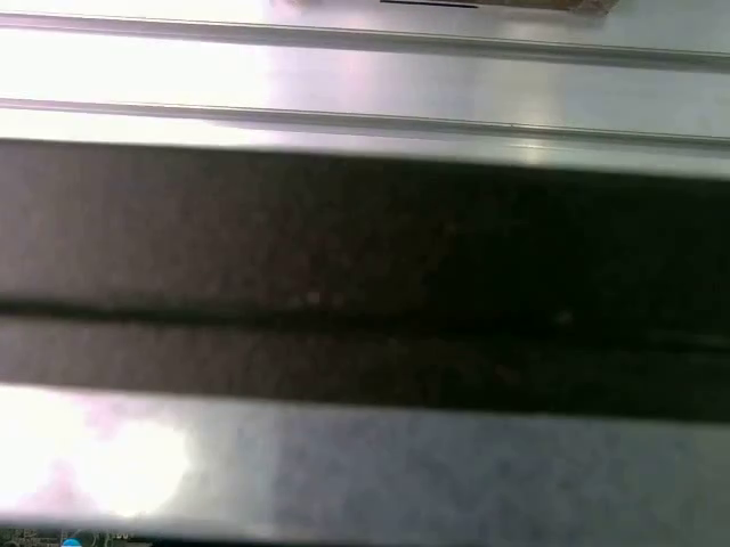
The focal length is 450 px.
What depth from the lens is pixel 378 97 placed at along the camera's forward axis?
203mm

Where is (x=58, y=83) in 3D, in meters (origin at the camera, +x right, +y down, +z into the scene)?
(-0.137, -0.088, 0.201)

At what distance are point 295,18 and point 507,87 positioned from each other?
101 millimetres

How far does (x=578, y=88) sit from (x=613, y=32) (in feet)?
0.100

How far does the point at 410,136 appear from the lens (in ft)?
0.672

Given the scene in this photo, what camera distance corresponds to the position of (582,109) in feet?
0.671

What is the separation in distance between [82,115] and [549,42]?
0.215m

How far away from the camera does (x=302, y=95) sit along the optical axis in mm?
203

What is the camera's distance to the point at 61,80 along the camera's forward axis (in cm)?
20.1

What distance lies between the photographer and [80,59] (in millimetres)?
202

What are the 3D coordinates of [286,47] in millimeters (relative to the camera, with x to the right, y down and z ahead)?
(-34, -105, 204)

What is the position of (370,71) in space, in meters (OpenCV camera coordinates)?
(0.003, -0.094, 0.204)

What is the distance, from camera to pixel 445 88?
20.4cm

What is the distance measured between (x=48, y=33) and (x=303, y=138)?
125 millimetres

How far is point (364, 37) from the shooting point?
20.4 centimetres

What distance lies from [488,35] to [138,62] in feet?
0.523

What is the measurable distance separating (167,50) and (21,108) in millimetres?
70

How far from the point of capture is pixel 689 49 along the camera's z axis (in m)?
0.205
